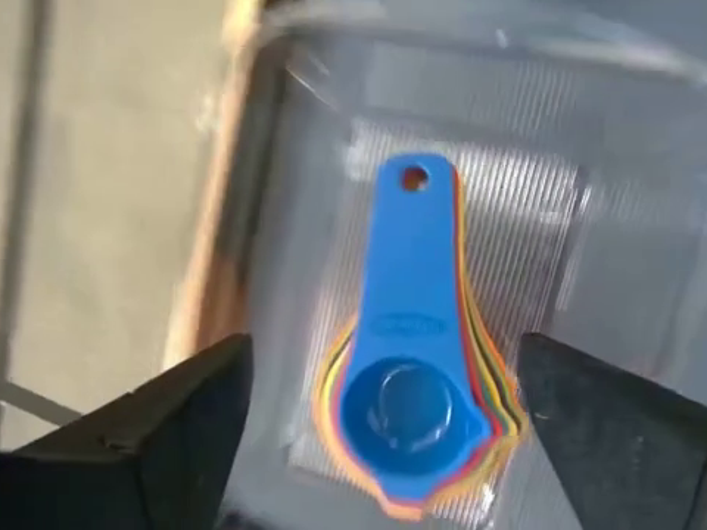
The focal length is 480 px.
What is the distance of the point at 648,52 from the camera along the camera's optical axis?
20.8cm

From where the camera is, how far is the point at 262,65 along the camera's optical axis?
0.236 m

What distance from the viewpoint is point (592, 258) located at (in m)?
0.221

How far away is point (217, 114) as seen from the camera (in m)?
0.244

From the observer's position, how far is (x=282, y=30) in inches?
9.30

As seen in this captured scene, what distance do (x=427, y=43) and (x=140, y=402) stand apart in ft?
0.699

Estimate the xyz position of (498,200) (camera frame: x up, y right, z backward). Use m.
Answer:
(0.030, 0.068, -0.227)

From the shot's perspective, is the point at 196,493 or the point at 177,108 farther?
the point at 177,108

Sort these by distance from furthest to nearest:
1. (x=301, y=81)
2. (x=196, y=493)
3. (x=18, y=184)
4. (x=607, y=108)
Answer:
(x=18, y=184) > (x=301, y=81) > (x=607, y=108) > (x=196, y=493)

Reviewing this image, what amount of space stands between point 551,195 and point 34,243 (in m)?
0.307

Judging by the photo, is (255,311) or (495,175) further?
(255,311)

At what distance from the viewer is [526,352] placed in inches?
4.07

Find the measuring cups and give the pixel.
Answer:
(413, 386)

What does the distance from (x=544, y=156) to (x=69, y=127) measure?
26.8 cm

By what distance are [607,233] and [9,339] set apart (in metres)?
0.368

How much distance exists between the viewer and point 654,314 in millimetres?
217

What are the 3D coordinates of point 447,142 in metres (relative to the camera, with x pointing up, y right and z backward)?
(0.059, 0.045, -0.230)

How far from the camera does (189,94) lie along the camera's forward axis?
0.835 feet
